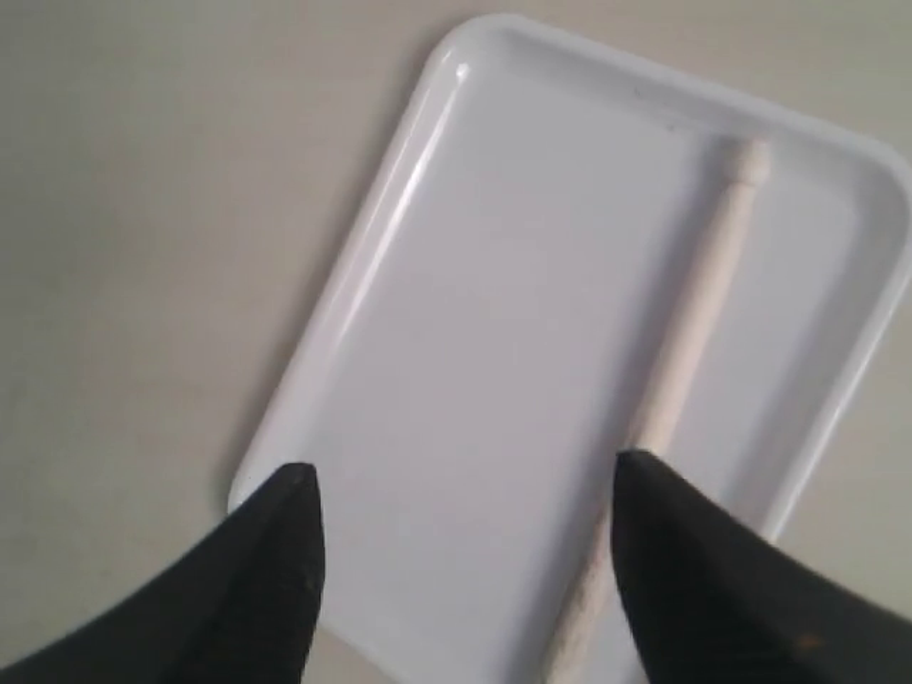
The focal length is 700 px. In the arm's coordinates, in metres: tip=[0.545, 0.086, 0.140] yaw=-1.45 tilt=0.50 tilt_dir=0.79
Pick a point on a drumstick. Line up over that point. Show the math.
Drumstick: pixel (698, 307)
Going straight down, the gripper lands at: (584, 416)
Error right in the image ≈ 0.042 m
Error up in the image ≈ 0.043 m
Image right, in the arm's axes = (cos(yaw), sin(yaw)) = (cos(-1.45), sin(-1.45)) = (0.121, -0.993)
Image up, in the arm's axes = (-sin(yaw), cos(yaw)) = (0.993, 0.121)
Move = error right * image right + error up * image up = 0.042 * (0.121, -0.993) + 0.043 * (0.993, 0.121) = (0.048, -0.037) m
New position = tip + move = (0.545, 0.086) + (0.048, -0.037) = (0.593, 0.049) m
Length of the move = sqrt(0.048^2 + (-0.037)^2) = 0.061 m
Already lined up (within 0.02 m)? 0.061 >= 0.02, so no
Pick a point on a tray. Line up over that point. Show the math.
Tray: pixel (458, 395)
Going straight down, the gripper lands at: (584, 416)
Error right in the image ≈ -0.053 m
Error up in the image ≈ 0.006 m
Image right, in the arm's axes = (cos(yaw), sin(yaw)) = (cos(-1.45), sin(-1.45)) = (0.121, -0.993)
Image up, in the arm's axes = (-sin(yaw), cos(yaw)) = (0.993, 0.121)
Move = error right * image right + error up * image up = -0.053 * (0.121, -0.993) + 0.006 * (0.993, 0.121) = (0.000, 0.053) m
New position = tip + move = (0.545, 0.086) + (0.000, 0.053) = (0.545, 0.139) m
Length of the move = sqrt(0.000^2 + 0.053^2) = 0.053 m
Already lined up (within 0.02 m)? 0.053 >= 0.02, so no
